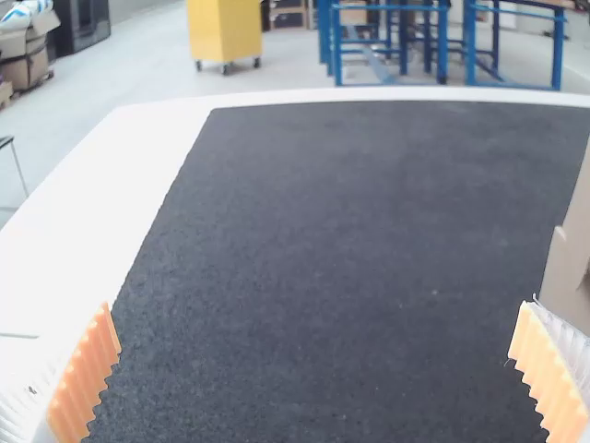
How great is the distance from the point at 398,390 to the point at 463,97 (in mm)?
797

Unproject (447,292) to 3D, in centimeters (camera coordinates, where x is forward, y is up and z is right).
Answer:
(43.6, -5.4, 11.5)

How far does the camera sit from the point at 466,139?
77.1cm

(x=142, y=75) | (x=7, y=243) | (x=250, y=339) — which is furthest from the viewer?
(x=142, y=75)

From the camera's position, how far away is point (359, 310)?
42.1 cm

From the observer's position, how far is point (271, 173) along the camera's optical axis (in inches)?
26.54

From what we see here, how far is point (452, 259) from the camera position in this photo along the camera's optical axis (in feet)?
1.57

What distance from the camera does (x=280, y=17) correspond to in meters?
6.26

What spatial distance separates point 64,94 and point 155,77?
104.2 cm

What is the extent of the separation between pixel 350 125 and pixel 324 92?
0.23 metres

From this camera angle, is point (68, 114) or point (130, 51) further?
point (130, 51)

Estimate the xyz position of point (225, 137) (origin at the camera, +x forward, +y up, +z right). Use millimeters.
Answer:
(804, 150, -150)

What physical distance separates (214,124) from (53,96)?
4617 millimetres

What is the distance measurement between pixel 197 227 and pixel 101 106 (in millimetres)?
3849

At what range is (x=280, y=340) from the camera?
39.3 cm

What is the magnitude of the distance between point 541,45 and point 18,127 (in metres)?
6.06

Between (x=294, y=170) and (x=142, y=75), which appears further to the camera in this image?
(x=142, y=75)

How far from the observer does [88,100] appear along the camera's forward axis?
13.466ft

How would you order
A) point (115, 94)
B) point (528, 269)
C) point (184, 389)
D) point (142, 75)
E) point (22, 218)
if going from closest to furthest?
point (184, 389), point (528, 269), point (22, 218), point (115, 94), point (142, 75)

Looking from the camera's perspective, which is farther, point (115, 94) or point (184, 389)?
point (115, 94)

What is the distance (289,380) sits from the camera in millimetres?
353

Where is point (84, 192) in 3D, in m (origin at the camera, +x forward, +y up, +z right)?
(0.658, 0.055, -0.334)

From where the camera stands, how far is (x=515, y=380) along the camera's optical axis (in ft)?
1.10
